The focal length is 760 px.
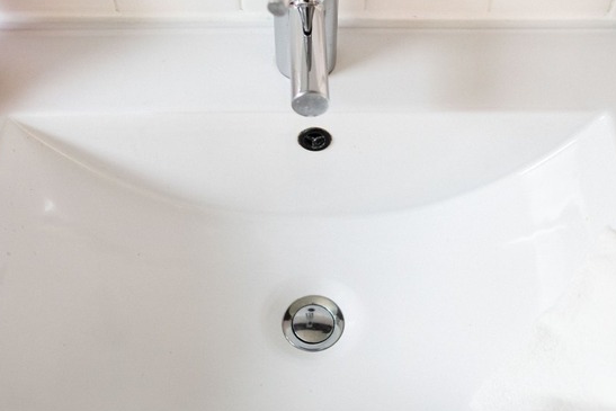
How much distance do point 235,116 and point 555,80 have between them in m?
0.31

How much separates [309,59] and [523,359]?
277 mm

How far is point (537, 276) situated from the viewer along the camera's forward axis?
2.20ft

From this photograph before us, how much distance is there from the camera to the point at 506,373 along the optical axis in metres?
0.57

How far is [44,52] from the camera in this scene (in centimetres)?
77

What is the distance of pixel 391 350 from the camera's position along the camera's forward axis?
2.28 ft

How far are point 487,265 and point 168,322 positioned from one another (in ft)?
0.98

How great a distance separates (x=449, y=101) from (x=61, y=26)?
41 cm

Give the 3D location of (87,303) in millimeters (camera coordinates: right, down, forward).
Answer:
(-196, 87, 673)

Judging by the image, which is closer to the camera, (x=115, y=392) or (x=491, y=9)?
(x=115, y=392)

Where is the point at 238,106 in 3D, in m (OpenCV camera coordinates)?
(-0.07, -0.09, 0.71)

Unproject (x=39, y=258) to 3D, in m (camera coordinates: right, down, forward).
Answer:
(-0.24, 0.05, 0.66)

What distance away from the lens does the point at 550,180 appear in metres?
0.70

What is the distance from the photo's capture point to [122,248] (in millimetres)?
715

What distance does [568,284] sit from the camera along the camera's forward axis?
2.05 feet

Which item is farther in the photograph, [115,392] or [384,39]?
[384,39]

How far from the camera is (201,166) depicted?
2.42 ft

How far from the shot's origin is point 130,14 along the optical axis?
2.58 ft

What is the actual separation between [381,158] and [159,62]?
242 mm

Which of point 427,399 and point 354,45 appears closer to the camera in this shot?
point 427,399

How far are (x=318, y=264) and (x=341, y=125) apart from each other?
0.14 metres
